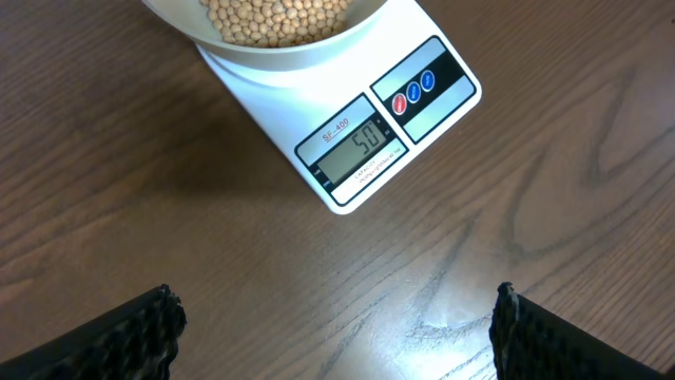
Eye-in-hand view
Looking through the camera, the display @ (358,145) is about 25.2 cm away.
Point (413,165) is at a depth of 27.2 cm.
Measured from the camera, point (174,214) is 25.6 cm away.
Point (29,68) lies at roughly 25.8 cm from the camera.
